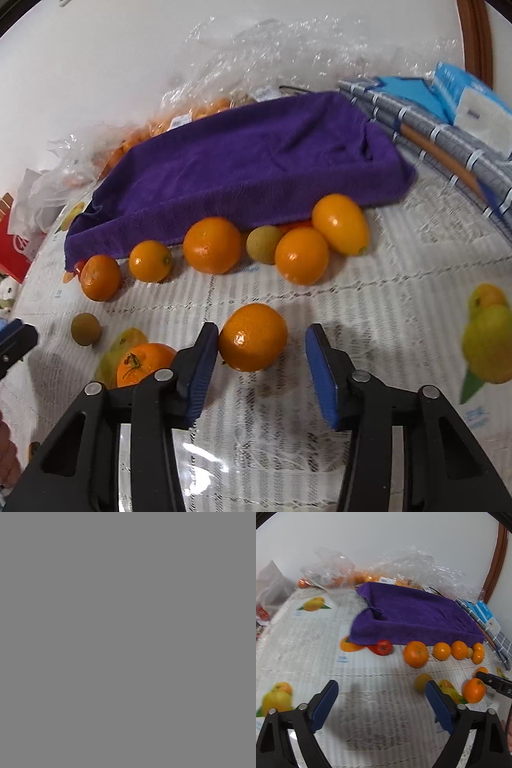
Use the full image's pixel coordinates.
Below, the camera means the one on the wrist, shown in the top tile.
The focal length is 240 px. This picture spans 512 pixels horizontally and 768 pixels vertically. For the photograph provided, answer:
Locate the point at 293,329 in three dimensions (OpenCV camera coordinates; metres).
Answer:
(0.021, 0.041, 0.128)

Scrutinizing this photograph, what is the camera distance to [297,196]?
0.160 meters

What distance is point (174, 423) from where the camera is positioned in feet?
0.198

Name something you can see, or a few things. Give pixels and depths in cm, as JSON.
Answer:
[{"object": "counter", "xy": [395, 276], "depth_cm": 12.8}]

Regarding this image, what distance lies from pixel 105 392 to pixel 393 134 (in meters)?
0.301

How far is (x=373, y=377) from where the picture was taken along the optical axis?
0.231 feet

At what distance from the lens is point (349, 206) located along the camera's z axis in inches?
5.32

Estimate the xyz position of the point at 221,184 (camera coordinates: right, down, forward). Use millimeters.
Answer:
(-33, -71, 229)

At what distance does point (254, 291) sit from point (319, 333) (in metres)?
0.059

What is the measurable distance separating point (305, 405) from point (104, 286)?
174 millimetres

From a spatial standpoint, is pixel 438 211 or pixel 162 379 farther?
pixel 438 211

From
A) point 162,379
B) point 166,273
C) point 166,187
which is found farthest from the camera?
point 166,187

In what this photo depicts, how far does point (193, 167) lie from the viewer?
274 millimetres

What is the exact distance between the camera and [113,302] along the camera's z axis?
0.183 m

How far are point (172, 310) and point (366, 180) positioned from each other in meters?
0.161

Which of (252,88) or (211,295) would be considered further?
(252,88)

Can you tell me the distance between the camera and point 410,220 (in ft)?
0.486

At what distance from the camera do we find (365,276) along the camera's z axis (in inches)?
5.29
